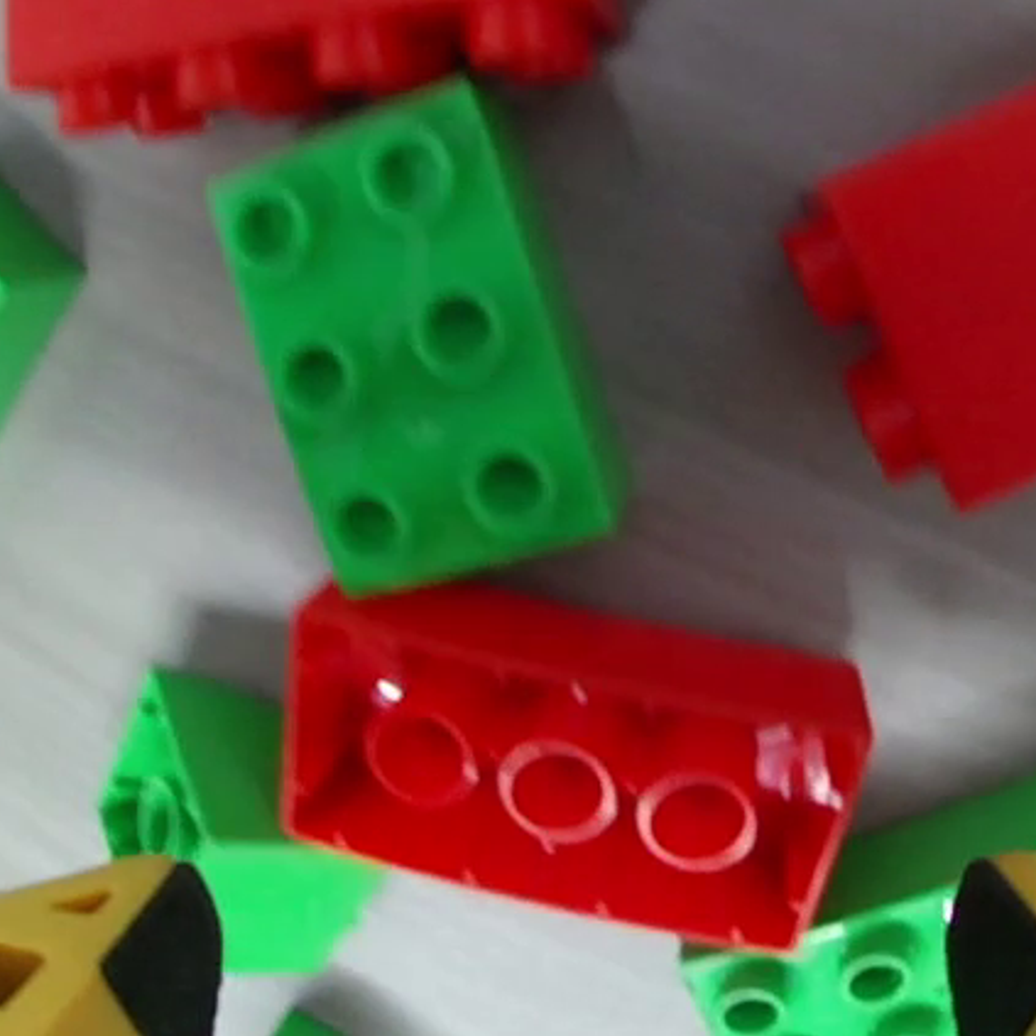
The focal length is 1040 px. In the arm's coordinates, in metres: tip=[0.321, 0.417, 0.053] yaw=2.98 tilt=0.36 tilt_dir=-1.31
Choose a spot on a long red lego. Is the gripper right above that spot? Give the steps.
Long red lego: pixel (500, 743)
Going straight down, the gripper lands at: (647, 833)
Offset right in the picture ≈ -0.016 m
Offset up in the picture ≈ 0.011 m
Picture right, in the arm's axes = (cos(yaw), sin(yaw)) = (cos(2.98), sin(2.98)) = (-0.987, 0.161)
Picture up, in the arm's axes = (-sin(yaw), cos(yaw)) = (-0.161, -0.987)
Move = offset right * picture right + offset up * picture up = -0.016 * (-0.987, 0.161) + 0.011 * (-0.161, -0.987) = (0.014, -0.013) m
Goal = tip + move = (0.321, 0.417) + (0.014, -0.013) = (0.335, 0.404) m
Distance to move = sqrt(0.014^2 + (-0.013)^2) = 0.019 m
Lined up (within 0.02 m)? 0.019 < 0.02, so yes
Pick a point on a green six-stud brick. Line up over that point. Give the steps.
Green six-stud brick: pixel (848, 1012)
Going straight down, the gripper lands at: (647, 833)
Offset right in the picture ≈ 0.026 m
Offset up in the picture ≈ -0.030 m
Picture right, in the arm's axes = (cos(yaw), sin(yaw)) = (cos(2.98), sin(2.98)) = (-0.987, 0.161)
Picture up, in the arm's axes = (-sin(yaw), cos(yaw)) = (-0.161, -0.987)
Move = offset right * picture right + offset up * picture up = 0.026 * (-0.987, 0.161) + (-0.030) * (-0.161, -0.987) = (-0.021, 0.034) m
Goal = tip + move = (0.321, 0.417) + (-0.021, 0.034) = (0.300, 0.451) m
Distance to move = sqrt((-0.021)^2 + 0.034^2) = 0.040 m
Lined up already (within 0.02 m)? 0.040 >= 0.02, so no
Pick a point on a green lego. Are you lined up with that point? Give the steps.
Green lego: pixel (412, 329)
Going straight down, the gripper lands at: (647, 833)
Offset right in the picture ≈ -0.022 m
Offset up in the picture ≈ 0.055 m
Picture right, in the arm's axes = (cos(yaw), sin(yaw)) = (cos(2.98), sin(2.98)) = (-0.987, 0.161)
Picture up, in the arm's axes = (-sin(yaw), cos(yaw)) = (-0.161, -0.987)
Move = offset right * picture right + offset up * picture up = -0.022 * (-0.987, 0.161) + 0.055 * (-0.161, -0.987) = (0.013, -0.058) m
Goal = tip + move = (0.321, 0.417) + (0.013, -0.058) = (0.334, 0.359) m
Distance to move = sqrt(0.013^2 + (-0.058)^2) = 0.059 m
Lined up (within 0.02 m)? 0.059 >= 0.02, so no
